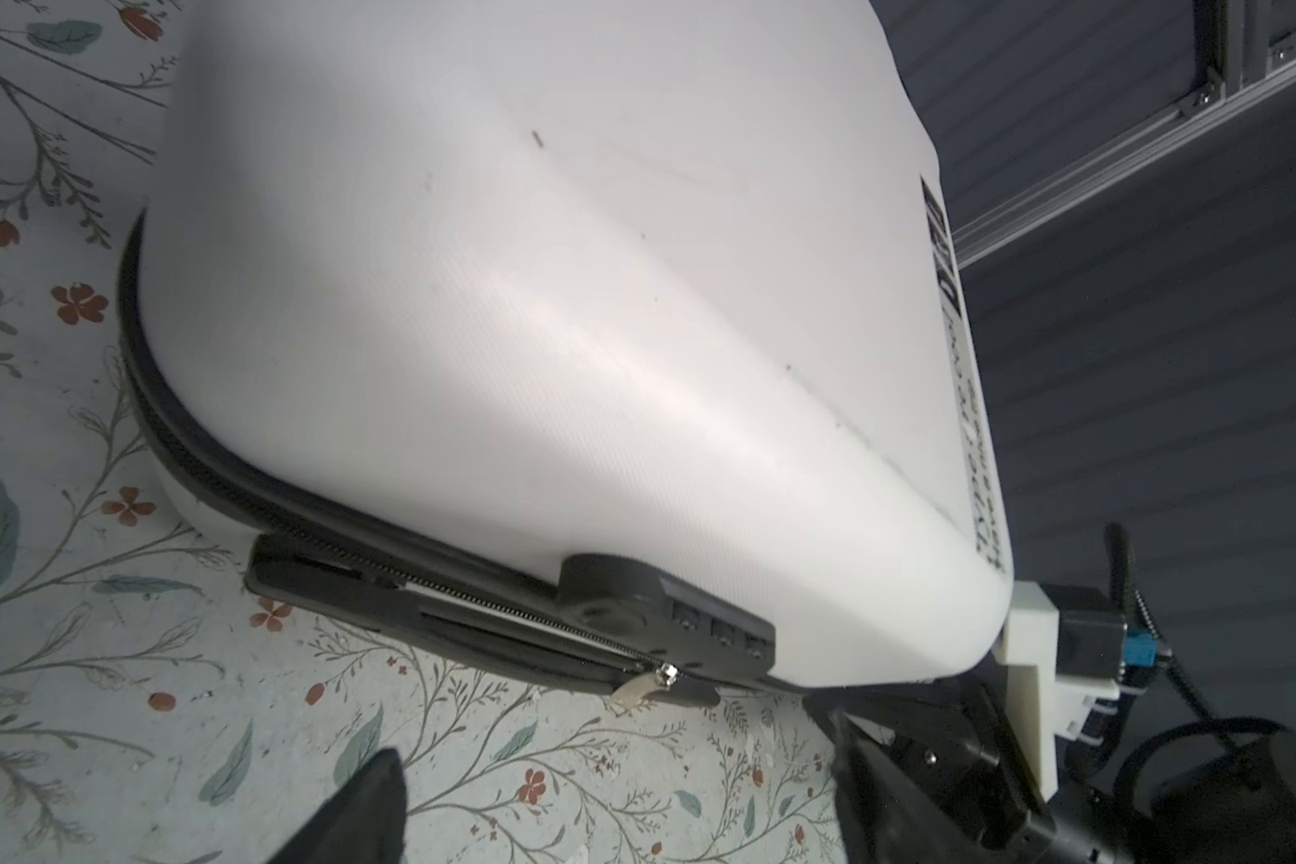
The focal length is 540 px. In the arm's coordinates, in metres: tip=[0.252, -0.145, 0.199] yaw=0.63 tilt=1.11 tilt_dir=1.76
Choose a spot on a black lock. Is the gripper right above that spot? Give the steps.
Black lock: pixel (667, 603)
Where the gripper would land: (318, 779)
Error right in the image ≈ 0.035 m
Error up in the image ≈ 0.038 m
Image right, in the arm's axes = (cos(yaw), sin(yaw)) = (cos(0.63), sin(0.63)) = (0.808, 0.589)
Image up, in the arm's axes = (-sin(yaw), cos(yaw)) = (-0.589, 0.808)
Move = error right × image right + error up × image up = 0.035 × (0.808, 0.589) + 0.038 × (-0.589, 0.808) = (0.006, 0.051) m
Target = tip + move = (0.252, -0.145) + (0.006, 0.051) = (0.258, -0.094) m
Length of the move = √(0.006² + 0.051²) = 0.051 m
Lined up (within 0.02 m)? 0.051 ≥ 0.02, so no
